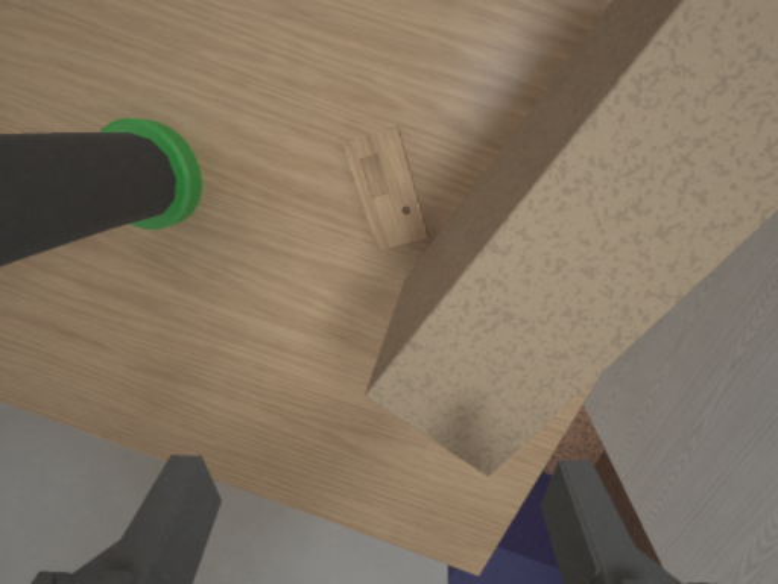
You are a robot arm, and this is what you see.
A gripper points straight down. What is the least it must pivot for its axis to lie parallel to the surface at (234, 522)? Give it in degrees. 0 degrees
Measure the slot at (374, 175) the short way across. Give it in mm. 15 millimeters
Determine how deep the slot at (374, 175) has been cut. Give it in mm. 6 millimeters
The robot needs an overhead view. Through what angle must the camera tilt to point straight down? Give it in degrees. 22 degrees
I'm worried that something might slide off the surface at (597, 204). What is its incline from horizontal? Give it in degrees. 0 degrees
